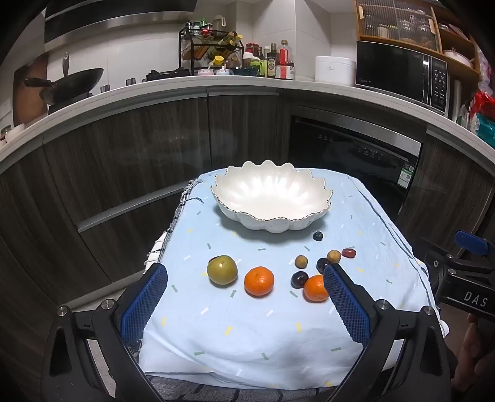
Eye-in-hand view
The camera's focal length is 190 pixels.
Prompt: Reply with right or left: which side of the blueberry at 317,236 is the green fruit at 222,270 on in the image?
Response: Left.

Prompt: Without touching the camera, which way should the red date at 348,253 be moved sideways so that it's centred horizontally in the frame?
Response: Left.

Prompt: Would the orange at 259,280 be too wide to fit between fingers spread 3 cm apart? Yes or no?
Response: Yes.

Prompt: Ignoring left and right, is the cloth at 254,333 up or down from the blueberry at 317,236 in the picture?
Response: Down.

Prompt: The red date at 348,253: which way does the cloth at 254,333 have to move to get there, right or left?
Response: Right.

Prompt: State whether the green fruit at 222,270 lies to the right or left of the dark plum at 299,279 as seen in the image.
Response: Left.

